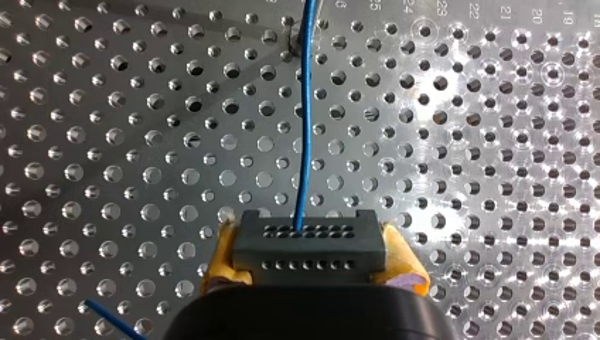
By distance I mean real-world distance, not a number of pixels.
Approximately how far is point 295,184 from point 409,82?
0.090 metres

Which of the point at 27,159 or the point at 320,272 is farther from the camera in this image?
the point at 27,159

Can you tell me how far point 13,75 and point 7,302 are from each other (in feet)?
0.388

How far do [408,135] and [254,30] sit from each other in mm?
106

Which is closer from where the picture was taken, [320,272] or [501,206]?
[320,272]

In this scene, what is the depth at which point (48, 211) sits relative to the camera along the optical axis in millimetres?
224

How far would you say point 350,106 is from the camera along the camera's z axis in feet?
0.799

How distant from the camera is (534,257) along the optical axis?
25.3 cm

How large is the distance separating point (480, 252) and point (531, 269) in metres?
0.033

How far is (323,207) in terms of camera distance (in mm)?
239

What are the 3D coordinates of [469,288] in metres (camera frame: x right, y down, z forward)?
(0.097, 0.061, 0.248)

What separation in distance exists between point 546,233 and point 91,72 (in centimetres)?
27.3

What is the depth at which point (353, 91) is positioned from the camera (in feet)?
0.803

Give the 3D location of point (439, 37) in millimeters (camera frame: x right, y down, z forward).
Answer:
(81, -85, 251)

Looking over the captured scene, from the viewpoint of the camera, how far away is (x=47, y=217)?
0.734ft

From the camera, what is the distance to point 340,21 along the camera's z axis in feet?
0.806

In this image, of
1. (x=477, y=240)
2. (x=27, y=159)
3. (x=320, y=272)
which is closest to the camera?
(x=320, y=272)

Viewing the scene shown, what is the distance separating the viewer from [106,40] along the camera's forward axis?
232mm

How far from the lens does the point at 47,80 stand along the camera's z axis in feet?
0.746

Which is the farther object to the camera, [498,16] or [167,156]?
[498,16]

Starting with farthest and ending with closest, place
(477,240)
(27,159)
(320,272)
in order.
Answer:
(477,240) > (27,159) > (320,272)

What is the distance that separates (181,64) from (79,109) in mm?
59

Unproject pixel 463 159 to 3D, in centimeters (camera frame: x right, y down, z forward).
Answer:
(9.4, -1.3, 24.9)
